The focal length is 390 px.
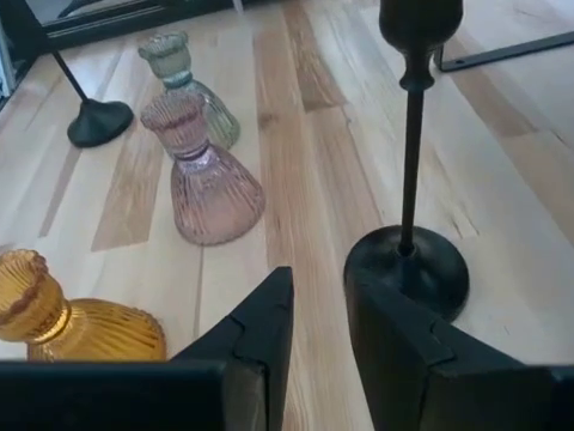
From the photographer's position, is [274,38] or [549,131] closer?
[549,131]

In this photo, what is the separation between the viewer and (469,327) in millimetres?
203

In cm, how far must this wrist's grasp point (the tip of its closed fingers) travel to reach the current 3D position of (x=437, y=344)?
4.7

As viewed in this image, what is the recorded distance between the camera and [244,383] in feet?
0.15

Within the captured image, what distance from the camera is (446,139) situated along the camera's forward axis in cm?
29.6

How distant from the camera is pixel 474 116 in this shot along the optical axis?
30.8 centimetres

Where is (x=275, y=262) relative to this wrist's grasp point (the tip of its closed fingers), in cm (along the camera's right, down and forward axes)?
(-1.7, 1.1, 14.3)

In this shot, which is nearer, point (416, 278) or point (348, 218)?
point (416, 278)

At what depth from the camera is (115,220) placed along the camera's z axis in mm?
306

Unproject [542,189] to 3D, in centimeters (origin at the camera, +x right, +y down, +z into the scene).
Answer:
(16.4, -1.7, 25.0)

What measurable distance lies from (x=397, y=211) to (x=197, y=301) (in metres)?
0.14

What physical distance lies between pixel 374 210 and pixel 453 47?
0.716 feet

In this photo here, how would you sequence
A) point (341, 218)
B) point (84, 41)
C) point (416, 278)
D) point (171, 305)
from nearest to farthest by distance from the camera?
point (416, 278) → point (171, 305) → point (341, 218) → point (84, 41)

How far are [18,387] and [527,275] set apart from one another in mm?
240

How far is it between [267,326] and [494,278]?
0.19 meters

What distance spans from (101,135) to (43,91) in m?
0.18

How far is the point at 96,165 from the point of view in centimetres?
36.1

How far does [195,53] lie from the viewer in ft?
1.56

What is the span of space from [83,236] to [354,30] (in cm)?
35.1

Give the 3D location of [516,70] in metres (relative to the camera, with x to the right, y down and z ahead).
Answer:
(0.198, -0.125, 0.336)

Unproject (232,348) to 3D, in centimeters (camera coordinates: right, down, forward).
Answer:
(-0.9, 2.2, 6.3)

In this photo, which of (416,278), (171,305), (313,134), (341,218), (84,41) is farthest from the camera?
(84,41)

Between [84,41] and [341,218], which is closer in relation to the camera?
[341,218]

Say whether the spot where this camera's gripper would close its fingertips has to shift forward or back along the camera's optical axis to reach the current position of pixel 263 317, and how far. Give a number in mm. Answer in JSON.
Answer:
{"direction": "back", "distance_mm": 34}

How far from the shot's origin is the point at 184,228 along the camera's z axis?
0.895ft

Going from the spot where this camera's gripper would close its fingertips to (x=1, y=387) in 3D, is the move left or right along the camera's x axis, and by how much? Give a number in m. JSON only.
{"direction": "left", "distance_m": 0.035}

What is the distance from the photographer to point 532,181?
0.26 metres
